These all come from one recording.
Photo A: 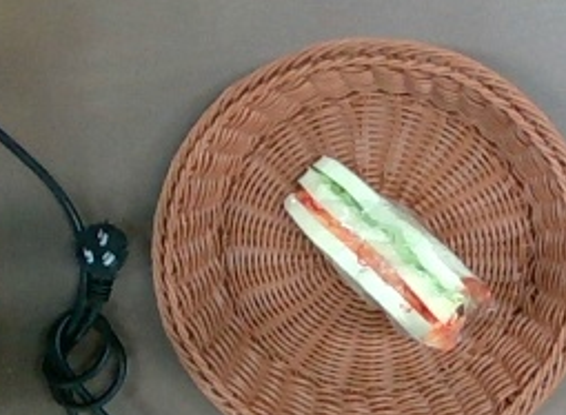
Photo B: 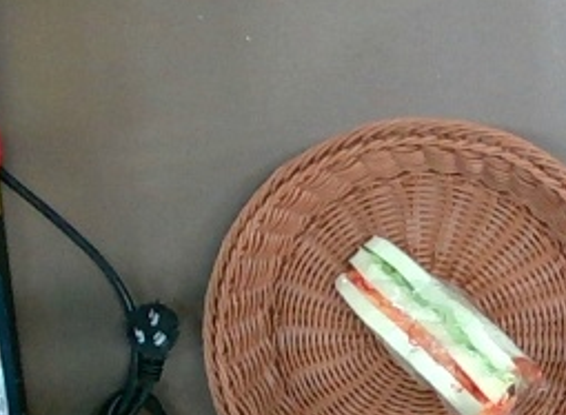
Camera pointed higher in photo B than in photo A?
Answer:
Yes.
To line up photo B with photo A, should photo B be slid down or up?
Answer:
Up.
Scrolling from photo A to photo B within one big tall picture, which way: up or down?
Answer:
Up.
